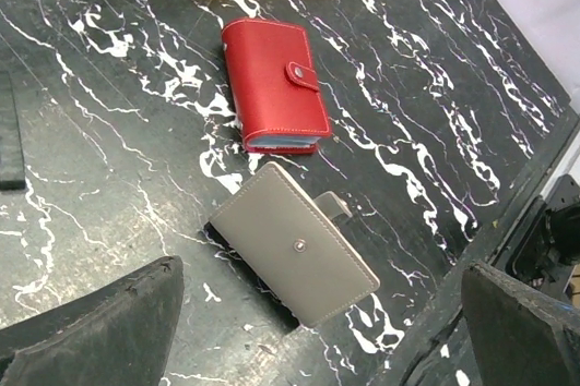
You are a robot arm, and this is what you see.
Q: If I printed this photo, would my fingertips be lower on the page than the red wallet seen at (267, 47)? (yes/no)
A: Yes.
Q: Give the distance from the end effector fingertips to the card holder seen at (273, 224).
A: Looks like 15.5 centimetres.
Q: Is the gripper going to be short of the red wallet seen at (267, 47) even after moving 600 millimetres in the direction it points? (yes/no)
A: no
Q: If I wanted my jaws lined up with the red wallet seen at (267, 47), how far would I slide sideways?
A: 4.6 centimetres left, more or less.
